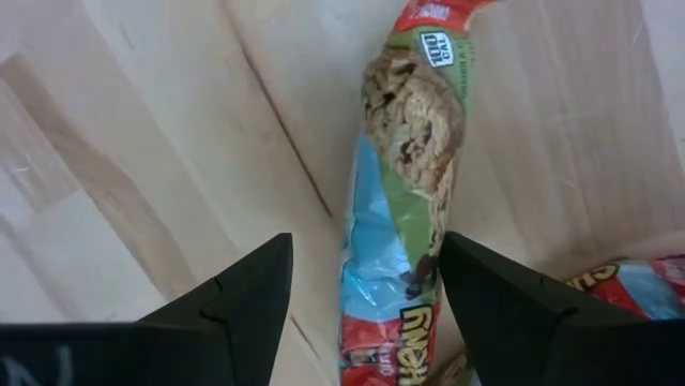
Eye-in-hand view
Input: Which way and how far, horizontally and vertically, to line the fingers up with the granola bar at [398, 204]? Report lengths in mm.
Output: right: 3 millimetres, up: 24 millimetres
